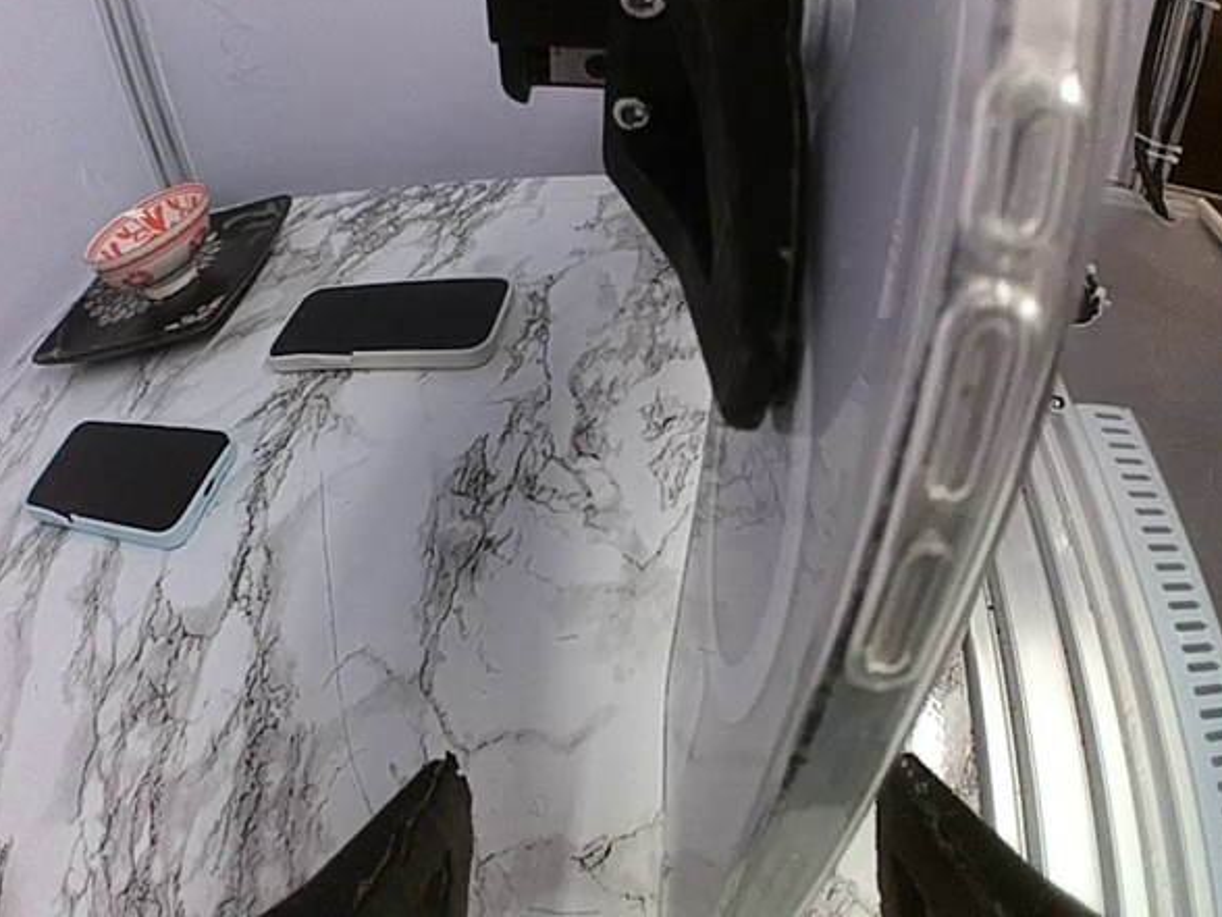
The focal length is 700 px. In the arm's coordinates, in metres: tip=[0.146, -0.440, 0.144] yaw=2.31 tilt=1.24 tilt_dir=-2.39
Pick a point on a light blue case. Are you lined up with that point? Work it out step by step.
Light blue case: pixel (165, 541)
Going straight down, the gripper lands at: (684, 911)
Offset right in the image: about -0.253 m
Offset up in the image: about 0.139 m
Image right, in the arm's axes = (cos(yaw), sin(yaw)) = (cos(2.31), sin(2.31)) = (-0.674, 0.739)
Image up, in the arm's axes = (-sin(yaw), cos(yaw)) = (-0.739, -0.674)
Move = offset right * image right + offset up * image up = -0.253 * (-0.674, 0.739) + 0.139 * (-0.739, -0.674) = (0.068, -0.281) m
Target = tip + move = (0.146, -0.440) + (0.068, -0.281) = (0.214, -0.721) m
Length of the move = sqrt(0.068^2 + (-0.281)^2) = 0.289 m
Lined up (within 0.02 m)? 0.289 >= 0.02, so no
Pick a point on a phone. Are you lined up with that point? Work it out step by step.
Phone: pixel (119, 481)
Going straight down, the gripper lands at: (684, 911)
Offset right in the image: about -0.305 m
Offset up in the image: about 0.173 m
Image right, in the arm's axes = (cos(yaw), sin(yaw)) = (cos(2.31), sin(2.31)) = (-0.674, 0.739)
Image up, in the arm's axes = (-sin(yaw), cos(yaw)) = (-0.739, -0.674)
Move = offset right * image right + offset up * image up = -0.305 * (-0.674, 0.739) + 0.173 * (-0.739, -0.674) = (0.078, -0.342) m
Target = tip + move = (0.146, -0.440) + (0.078, -0.342) = (0.224, -0.782) m
Length of the move = sqrt(0.078^2 + (-0.342)^2) = 0.351 m
Lined up (within 0.02 m)? 0.351 >= 0.02, so no
